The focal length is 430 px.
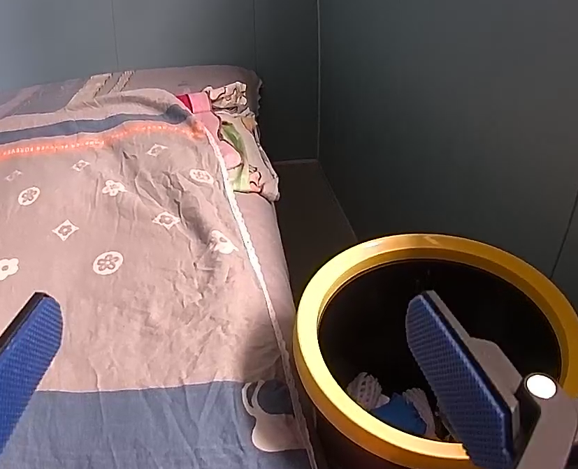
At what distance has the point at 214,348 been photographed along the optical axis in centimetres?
41.4

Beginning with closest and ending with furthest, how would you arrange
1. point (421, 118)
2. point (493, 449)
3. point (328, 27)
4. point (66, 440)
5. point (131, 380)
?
1. point (493, 449)
2. point (66, 440)
3. point (131, 380)
4. point (421, 118)
5. point (328, 27)

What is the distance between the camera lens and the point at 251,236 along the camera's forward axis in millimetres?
611

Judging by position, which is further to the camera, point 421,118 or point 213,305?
point 421,118

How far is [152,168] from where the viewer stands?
0.712m

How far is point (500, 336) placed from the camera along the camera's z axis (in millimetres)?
432

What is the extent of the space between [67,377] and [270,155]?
1.686 meters

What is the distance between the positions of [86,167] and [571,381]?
804mm

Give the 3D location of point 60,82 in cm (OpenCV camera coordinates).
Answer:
(-101.0, -66.0, 161.9)

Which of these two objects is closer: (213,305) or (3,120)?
(213,305)

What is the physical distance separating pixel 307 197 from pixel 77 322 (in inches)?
52.11

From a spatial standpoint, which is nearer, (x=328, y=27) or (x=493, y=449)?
(x=493, y=449)

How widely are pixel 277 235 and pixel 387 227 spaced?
558 mm

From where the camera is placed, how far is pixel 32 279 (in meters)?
0.502

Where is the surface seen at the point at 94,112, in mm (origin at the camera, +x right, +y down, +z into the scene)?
(-473, -291, 939)

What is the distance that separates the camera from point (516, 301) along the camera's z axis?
1.359 ft

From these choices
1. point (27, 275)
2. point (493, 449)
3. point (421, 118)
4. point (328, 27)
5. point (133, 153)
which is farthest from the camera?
point (328, 27)

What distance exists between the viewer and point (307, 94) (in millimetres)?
1825

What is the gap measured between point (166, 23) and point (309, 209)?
38.20 inches

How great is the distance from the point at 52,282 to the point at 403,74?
831 millimetres

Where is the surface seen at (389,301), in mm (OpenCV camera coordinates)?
(114, 77, 472)

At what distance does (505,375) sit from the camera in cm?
8.3

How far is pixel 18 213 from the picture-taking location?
0.617 meters
